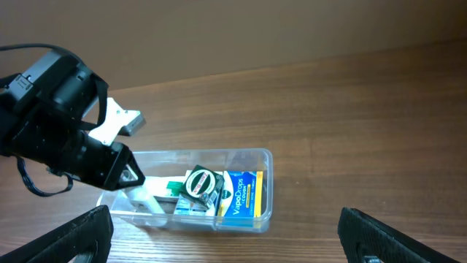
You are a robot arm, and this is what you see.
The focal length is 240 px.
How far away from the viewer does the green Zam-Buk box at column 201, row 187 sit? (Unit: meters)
0.434 meters
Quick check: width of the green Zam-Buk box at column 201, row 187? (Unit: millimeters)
67 millimeters
